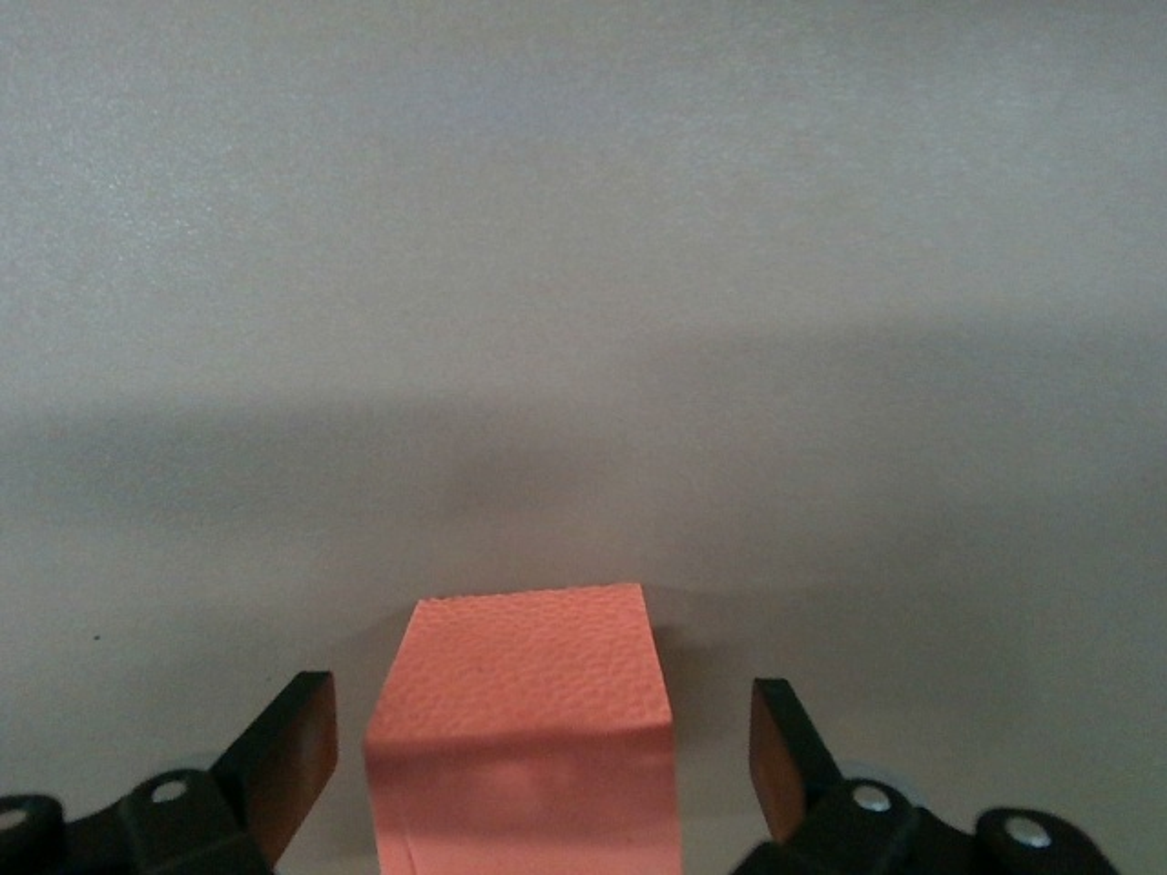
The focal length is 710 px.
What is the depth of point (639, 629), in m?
0.162
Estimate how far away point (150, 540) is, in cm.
17.8
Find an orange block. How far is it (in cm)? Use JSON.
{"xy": [520, 730], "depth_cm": 12.9}
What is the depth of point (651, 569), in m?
0.185
